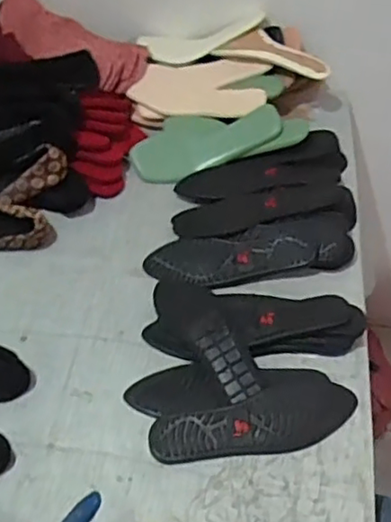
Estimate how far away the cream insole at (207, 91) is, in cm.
104.6
